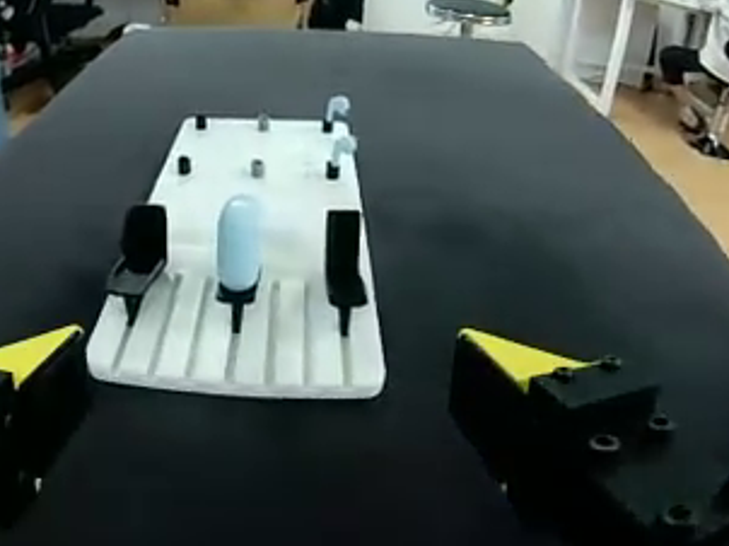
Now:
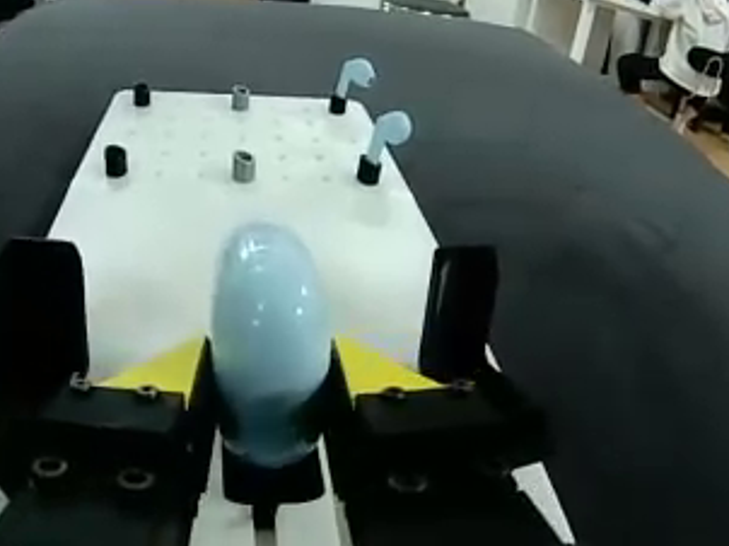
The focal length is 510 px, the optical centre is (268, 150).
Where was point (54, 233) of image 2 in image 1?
[152, 202]
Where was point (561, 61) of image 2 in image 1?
[543, 76]
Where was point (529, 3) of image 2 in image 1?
[574, 0]
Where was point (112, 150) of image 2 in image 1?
[182, 159]
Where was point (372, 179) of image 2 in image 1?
[335, 176]
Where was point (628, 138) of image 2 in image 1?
[568, 144]
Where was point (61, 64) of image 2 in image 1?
[143, 95]
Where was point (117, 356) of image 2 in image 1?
[182, 264]
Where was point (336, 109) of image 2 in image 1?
[326, 129]
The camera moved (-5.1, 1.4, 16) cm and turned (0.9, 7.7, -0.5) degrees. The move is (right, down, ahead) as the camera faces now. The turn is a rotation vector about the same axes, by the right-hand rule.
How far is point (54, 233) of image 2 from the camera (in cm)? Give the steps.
Match in image 1: (152, 202)
Lens distortion: too large to triangulate
Depth ~ 19.0 cm
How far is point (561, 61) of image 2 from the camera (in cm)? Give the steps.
Match in image 1: (543, 76)
Lens distortion: too large to triangulate
Depth ~ 53.5 cm
